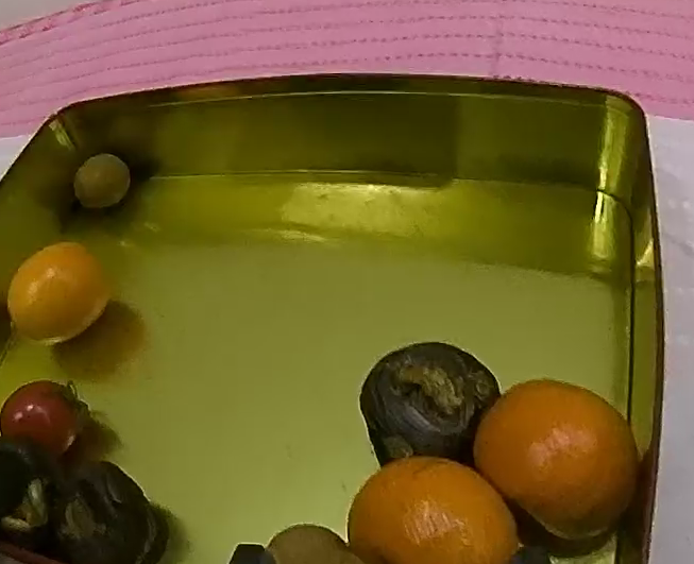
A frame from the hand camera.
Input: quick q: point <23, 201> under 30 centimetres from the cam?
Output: yes
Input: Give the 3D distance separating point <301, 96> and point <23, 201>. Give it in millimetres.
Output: About 123 millimetres apart.
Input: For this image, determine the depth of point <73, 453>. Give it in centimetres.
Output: It's about 21.1 centimetres away.
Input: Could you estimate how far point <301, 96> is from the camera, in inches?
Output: It's roughly 9.3 inches from the lens.
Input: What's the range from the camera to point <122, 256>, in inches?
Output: Approximately 10.5 inches.
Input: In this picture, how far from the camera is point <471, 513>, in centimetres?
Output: Roughly 13.5 centimetres from the viewpoint.
